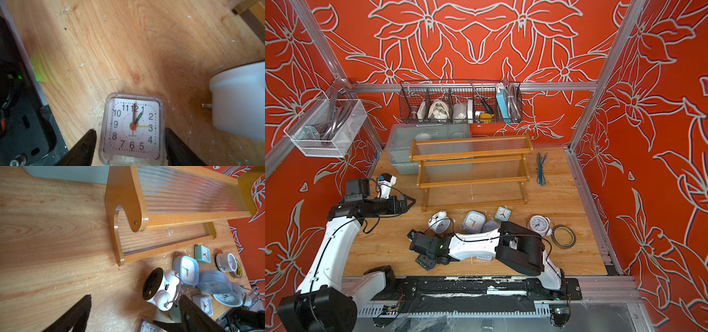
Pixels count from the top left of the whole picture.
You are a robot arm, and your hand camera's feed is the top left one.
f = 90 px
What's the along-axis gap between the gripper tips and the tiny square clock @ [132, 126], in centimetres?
About 0.5 centimeters.
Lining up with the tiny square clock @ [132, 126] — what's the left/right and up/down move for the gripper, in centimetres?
Right: 0.2 centimeters, then up: 0.4 centimeters.
